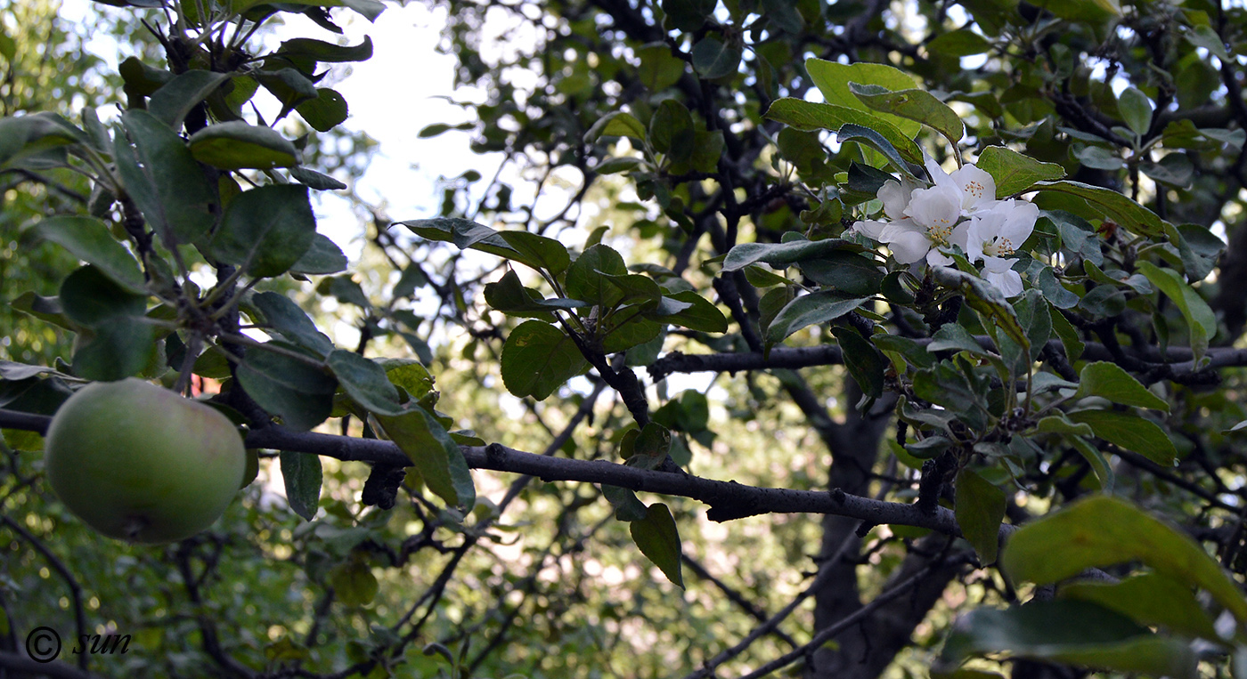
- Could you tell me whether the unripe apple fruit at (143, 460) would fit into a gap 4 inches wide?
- yep
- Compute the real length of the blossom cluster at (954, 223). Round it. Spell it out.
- three inches
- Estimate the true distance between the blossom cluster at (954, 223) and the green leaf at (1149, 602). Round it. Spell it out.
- seven inches
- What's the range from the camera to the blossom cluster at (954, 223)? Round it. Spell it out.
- seventeen inches
